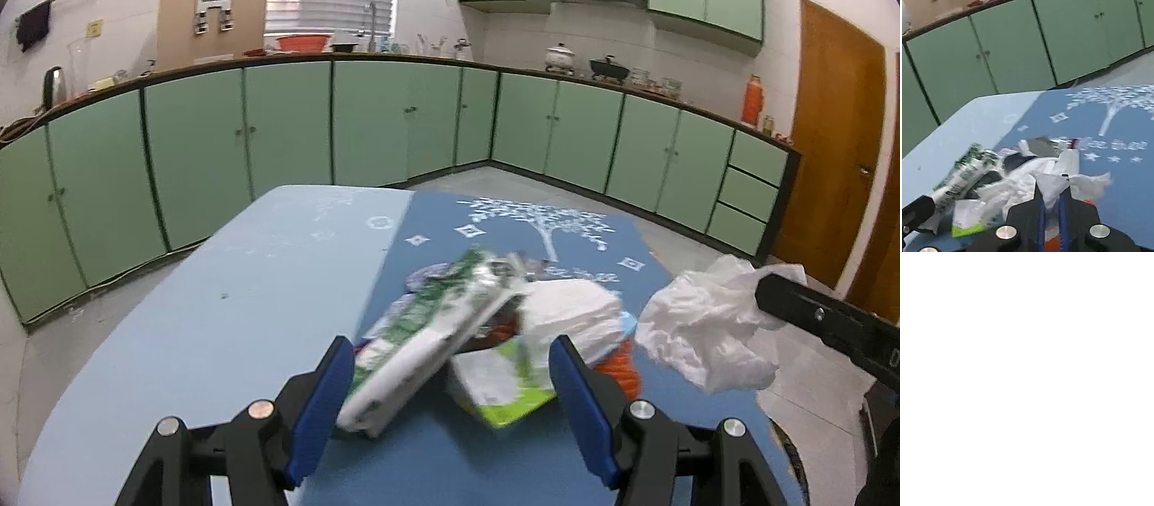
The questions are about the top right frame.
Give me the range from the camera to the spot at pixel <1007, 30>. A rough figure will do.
158 centimeters
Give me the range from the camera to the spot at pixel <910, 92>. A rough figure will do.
147 centimeters
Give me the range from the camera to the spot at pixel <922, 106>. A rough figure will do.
154 centimeters
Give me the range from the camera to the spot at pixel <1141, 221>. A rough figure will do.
21 centimeters
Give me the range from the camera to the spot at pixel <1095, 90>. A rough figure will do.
47 centimeters
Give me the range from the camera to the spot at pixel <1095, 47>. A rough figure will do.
185 centimeters
